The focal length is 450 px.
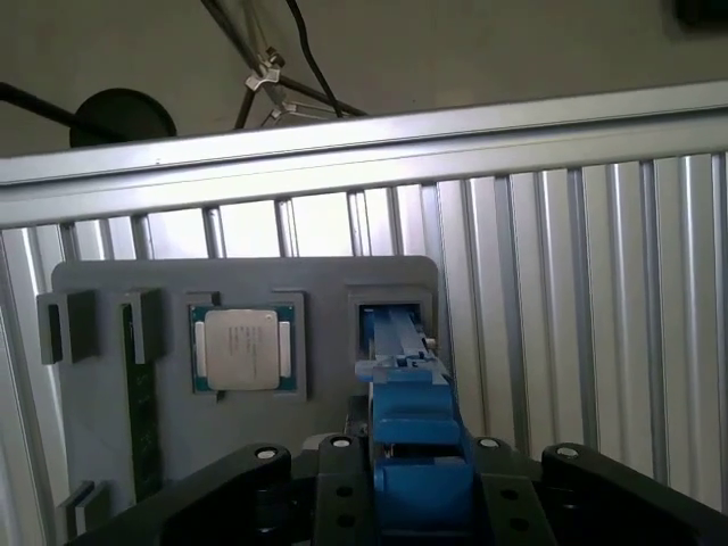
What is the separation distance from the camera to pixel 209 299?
22.9cm

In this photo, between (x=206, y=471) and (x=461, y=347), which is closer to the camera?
(x=206, y=471)

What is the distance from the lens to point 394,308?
0.665ft

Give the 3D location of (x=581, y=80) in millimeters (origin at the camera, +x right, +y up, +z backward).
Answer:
(511, 463, -1045)

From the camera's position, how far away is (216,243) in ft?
0.803

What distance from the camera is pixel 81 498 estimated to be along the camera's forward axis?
23.7cm

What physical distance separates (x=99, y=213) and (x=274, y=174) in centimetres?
9.9

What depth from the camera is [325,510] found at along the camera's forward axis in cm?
7.7

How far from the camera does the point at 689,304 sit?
250 millimetres

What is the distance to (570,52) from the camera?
1.040 metres

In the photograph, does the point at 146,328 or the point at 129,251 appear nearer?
the point at 146,328

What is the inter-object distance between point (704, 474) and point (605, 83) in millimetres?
1042

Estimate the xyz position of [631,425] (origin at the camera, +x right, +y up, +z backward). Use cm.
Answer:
(15.4, -8.7, -25.6)

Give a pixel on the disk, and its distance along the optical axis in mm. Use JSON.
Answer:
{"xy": [404, 398], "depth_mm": 105}

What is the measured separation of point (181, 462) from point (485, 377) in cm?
17.6

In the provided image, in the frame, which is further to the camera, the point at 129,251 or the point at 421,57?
the point at 421,57

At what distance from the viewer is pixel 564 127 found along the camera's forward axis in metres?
0.243

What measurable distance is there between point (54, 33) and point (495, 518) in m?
1.359
